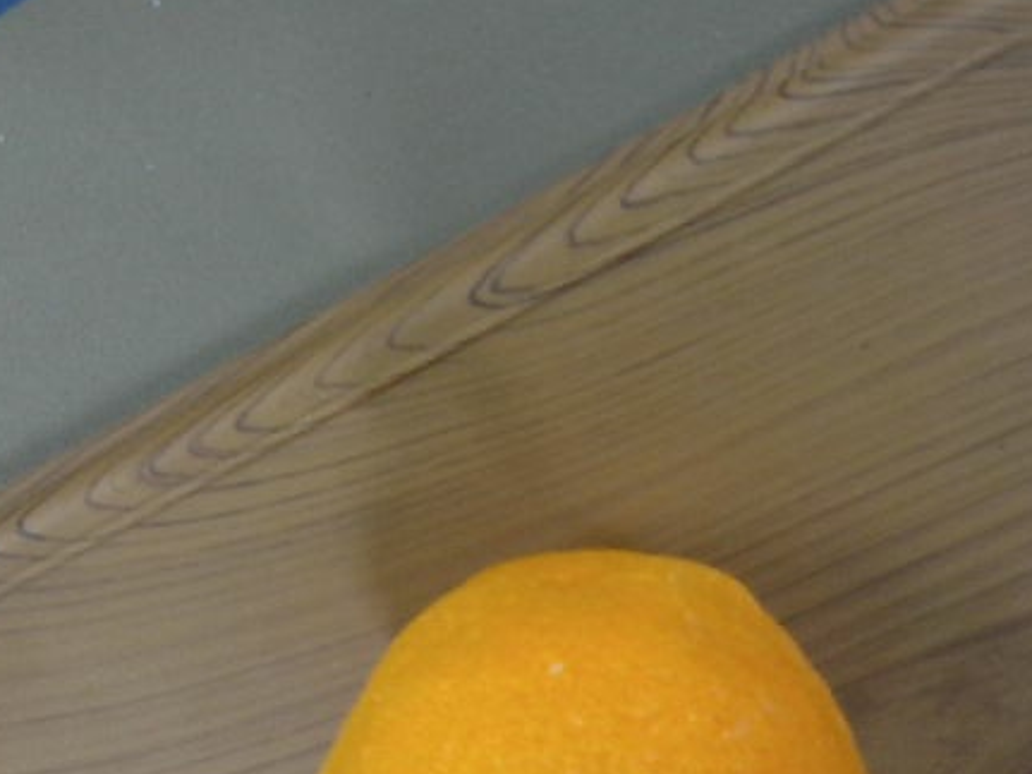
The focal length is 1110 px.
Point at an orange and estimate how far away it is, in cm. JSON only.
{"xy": [597, 691], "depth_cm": 12.6}
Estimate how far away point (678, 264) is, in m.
0.17
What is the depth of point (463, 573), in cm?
17.4
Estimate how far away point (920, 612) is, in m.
0.17
